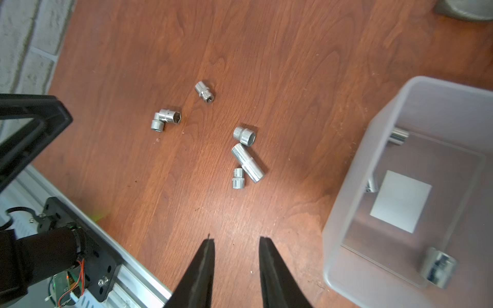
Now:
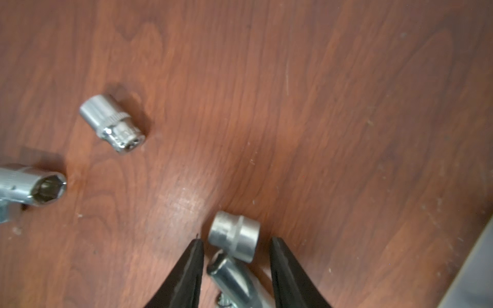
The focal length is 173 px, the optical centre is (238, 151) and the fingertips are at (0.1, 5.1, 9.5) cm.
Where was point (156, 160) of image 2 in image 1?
[216, 108]
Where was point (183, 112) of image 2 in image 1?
[229, 89]
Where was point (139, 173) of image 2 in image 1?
[209, 114]
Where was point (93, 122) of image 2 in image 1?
[197, 90]
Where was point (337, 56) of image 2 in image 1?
[290, 64]
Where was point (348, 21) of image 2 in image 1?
[294, 51]
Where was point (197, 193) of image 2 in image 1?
[231, 122]
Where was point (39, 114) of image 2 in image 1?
[177, 92]
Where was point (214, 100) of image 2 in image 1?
[241, 84]
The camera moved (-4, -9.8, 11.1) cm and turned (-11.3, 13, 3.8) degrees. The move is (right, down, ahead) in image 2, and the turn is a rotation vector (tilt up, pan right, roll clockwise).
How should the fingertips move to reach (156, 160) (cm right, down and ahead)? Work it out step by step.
Match in image 1: (216, 108)
Lens distortion: small, but non-square pixels can throw off triangulation
Depth by eye ≈ 9.4 cm
Right of the camera = (x - centre x) · depth / focal length = (156 - 238) · 9.4 / 173 = -4.5 cm
Down from the camera = (y - centre y) · depth / focal length = (160 - 151) · 9.4 / 173 = 0.5 cm
Offset = (right, down, depth) - fingertips = (-4.5, 0.5, 9.4) - (0.1, 5.1, 9.5) = (-4.6, -4.6, -0.1) cm
Would closing now pinch that exact spot? no
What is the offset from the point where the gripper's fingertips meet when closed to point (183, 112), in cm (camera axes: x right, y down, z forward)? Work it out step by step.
Match in image 1: (229, 89)
Lens distortion: small, but non-square pixels can throw off triangulation
Depth by eye ≈ 9.0 cm
Right of the camera = (x - centre x) · depth / focal length = (183 - 238) · 9.0 / 173 = -2.9 cm
Down from the camera = (y - centre y) · depth / focal length = (112 - 151) · 9.0 / 173 = -2.0 cm
Offset = (right, down, depth) - fingertips = (-2.9, -2.0, 9.0) - (0.1, 5.1, 9.5) = (-3.0, -7.1, -0.5) cm
Would closing now pinch that exact spot? no
